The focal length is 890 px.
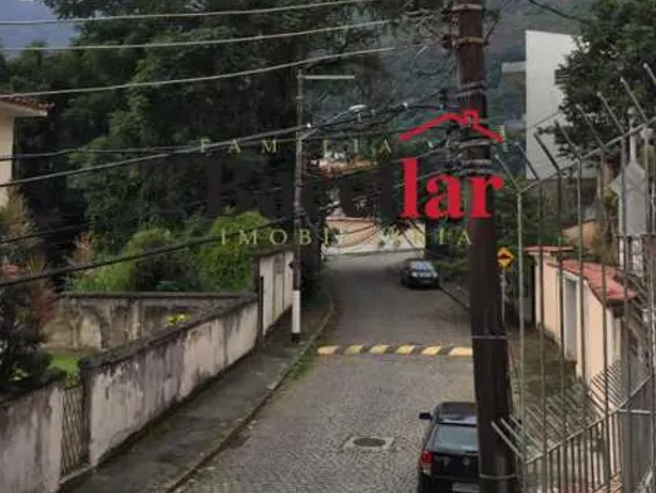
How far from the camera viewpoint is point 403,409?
17.8 meters

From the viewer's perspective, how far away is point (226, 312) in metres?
21.1

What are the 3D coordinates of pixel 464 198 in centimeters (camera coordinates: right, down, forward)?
(118, -41, 759)

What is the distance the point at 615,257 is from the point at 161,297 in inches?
603

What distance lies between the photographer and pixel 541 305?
6694 millimetres

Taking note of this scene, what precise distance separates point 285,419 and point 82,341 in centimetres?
887

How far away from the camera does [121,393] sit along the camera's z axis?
14533 mm

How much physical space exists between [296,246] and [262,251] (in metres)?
2.03

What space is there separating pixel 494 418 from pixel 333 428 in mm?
9502

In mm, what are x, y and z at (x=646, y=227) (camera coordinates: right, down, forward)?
(2226, -132, 6140)

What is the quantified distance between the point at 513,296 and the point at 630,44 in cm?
1251

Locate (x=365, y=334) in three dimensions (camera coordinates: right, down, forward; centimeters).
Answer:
(116, 267, 2733)

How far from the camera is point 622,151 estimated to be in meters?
5.79

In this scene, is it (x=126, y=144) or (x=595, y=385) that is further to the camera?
(x=126, y=144)

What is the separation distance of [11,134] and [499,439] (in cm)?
1494

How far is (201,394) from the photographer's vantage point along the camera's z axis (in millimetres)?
18949

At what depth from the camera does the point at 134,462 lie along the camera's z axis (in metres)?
14.3

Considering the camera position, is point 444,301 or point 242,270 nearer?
point 242,270

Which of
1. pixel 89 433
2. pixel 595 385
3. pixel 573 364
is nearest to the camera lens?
pixel 595 385

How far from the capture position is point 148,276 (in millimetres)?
26188

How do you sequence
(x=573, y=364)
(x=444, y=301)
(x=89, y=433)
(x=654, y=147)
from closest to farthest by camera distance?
(x=654, y=147)
(x=89, y=433)
(x=573, y=364)
(x=444, y=301)

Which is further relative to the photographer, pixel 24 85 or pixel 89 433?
pixel 24 85

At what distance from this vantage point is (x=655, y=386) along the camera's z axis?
6061mm
